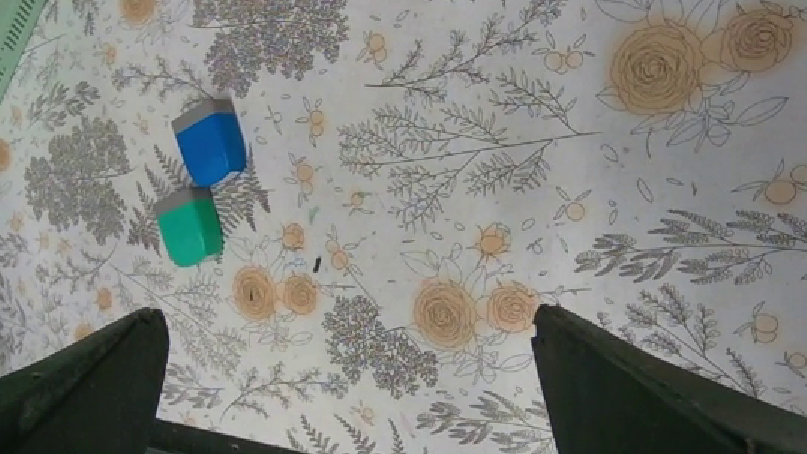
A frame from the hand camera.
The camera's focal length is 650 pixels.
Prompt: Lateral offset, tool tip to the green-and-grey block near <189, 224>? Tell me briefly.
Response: Roughly 11.4 cm left for the green-and-grey block near <189, 224>.

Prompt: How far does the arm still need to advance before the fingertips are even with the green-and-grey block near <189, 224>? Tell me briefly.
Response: About 22.2 cm.

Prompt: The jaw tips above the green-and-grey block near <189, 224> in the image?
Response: No.

